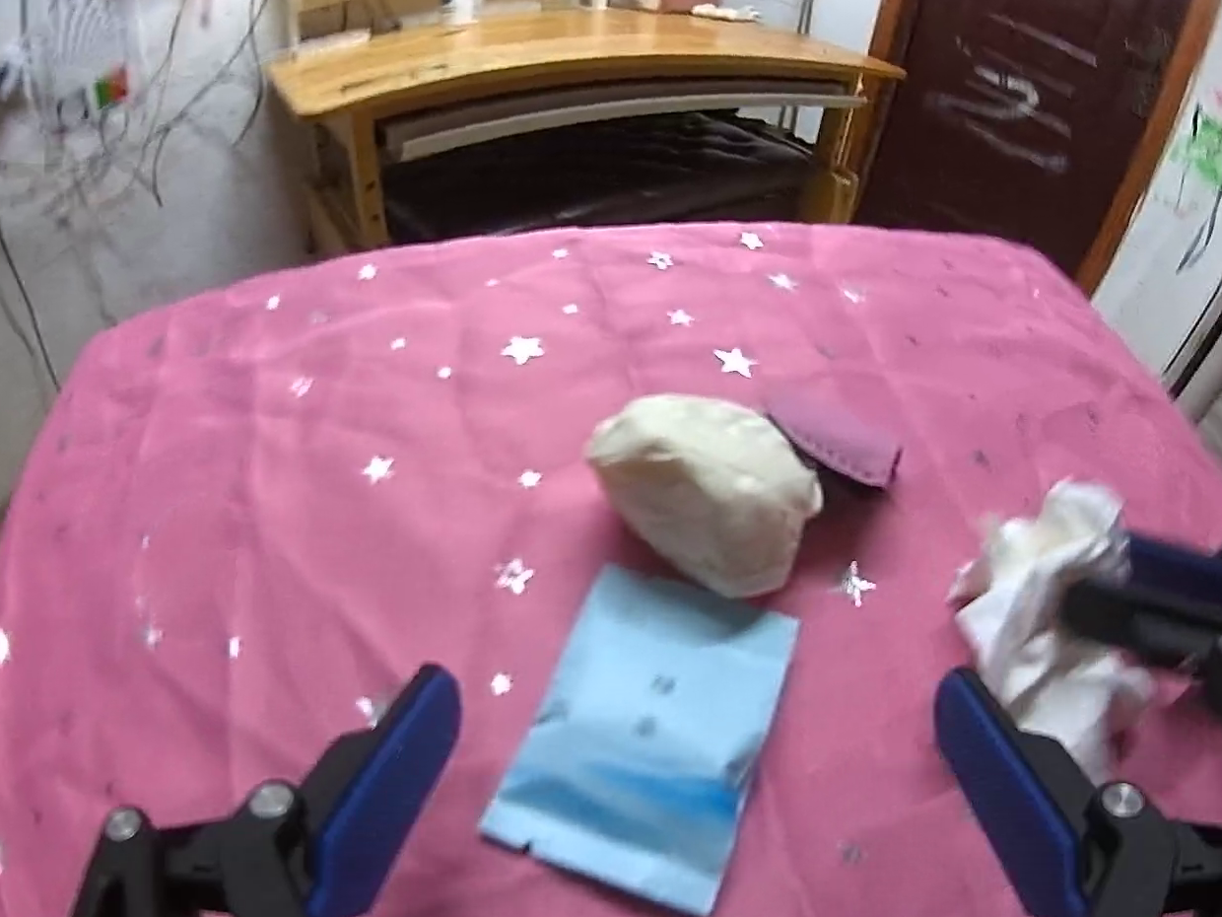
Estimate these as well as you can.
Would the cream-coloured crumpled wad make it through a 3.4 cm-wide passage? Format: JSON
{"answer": false}
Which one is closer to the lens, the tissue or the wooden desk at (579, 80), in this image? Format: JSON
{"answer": "tissue"}
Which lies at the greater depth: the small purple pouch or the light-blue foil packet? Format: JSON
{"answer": "small purple pouch"}
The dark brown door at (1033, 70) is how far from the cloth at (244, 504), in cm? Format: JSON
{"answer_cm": 190.4}
